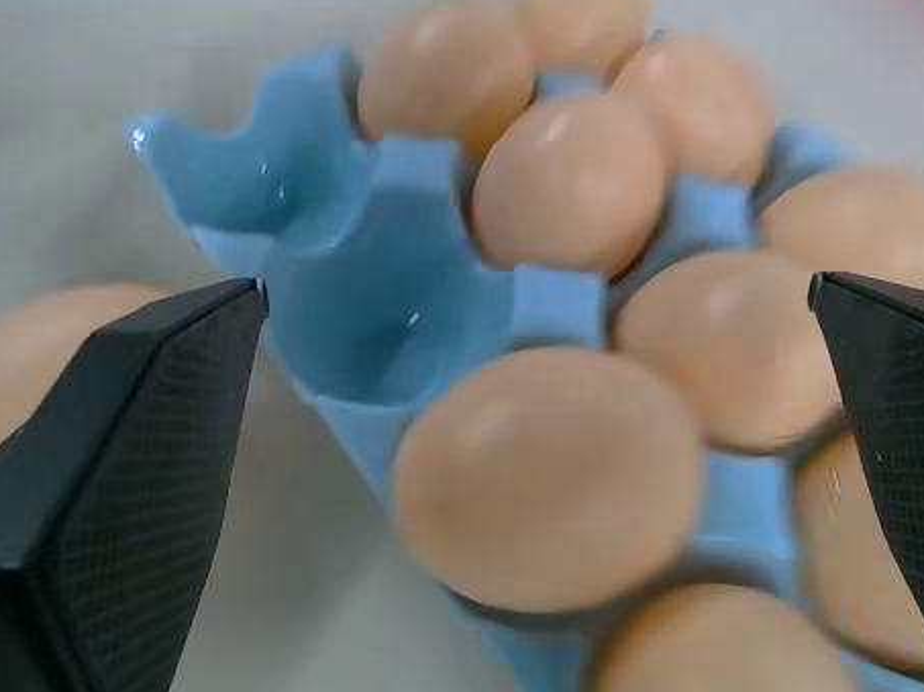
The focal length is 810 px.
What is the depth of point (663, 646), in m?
0.12
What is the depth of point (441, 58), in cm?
20.4
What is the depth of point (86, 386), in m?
0.07
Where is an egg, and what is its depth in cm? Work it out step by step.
Position in the image: (547, 482)
Edge pixels: (392, 479), (702, 479)
Span in the image = 702 - 392 = 310 px
True span ≈ 5.2 cm
Distance = focal length · true span / span in the image = 810 · 5.2 / 310 = 13.6 cm
